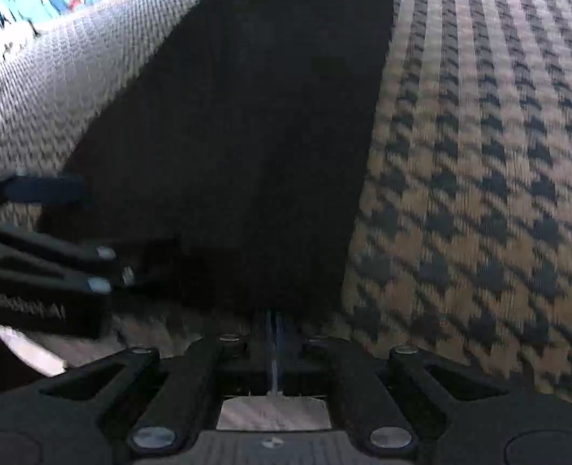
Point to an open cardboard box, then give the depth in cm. open cardboard box not visible
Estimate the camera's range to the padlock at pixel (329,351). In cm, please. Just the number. not in frame
